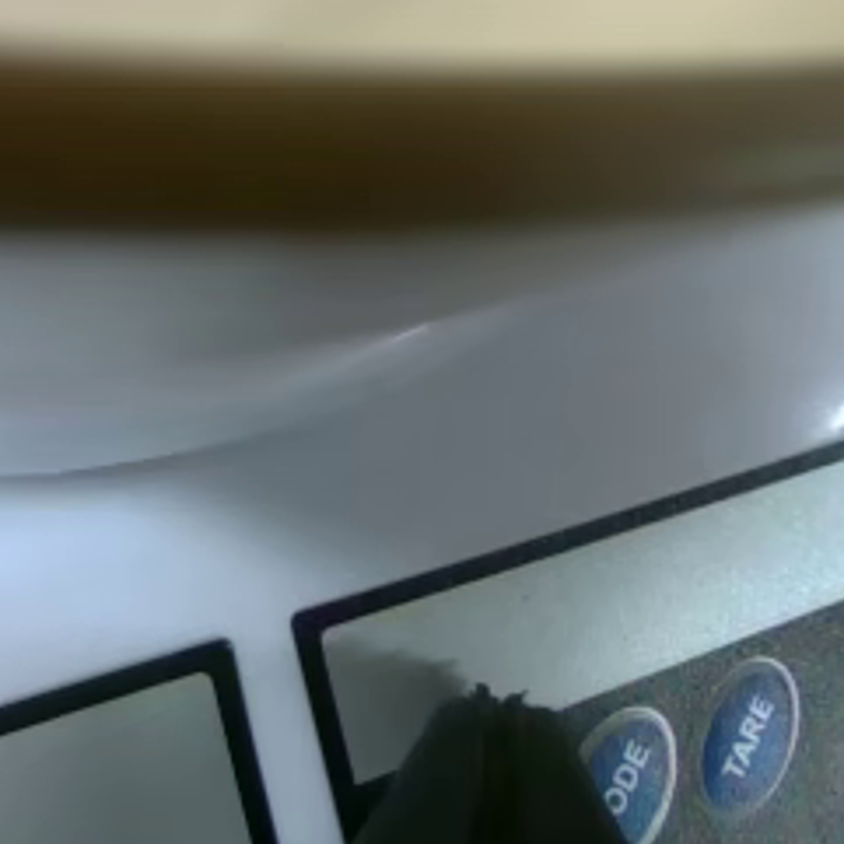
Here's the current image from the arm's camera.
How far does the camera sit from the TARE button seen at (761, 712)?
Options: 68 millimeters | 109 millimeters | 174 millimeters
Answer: 109 millimeters
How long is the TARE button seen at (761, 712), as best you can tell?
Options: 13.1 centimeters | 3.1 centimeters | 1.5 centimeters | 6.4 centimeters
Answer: 1.5 centimeters
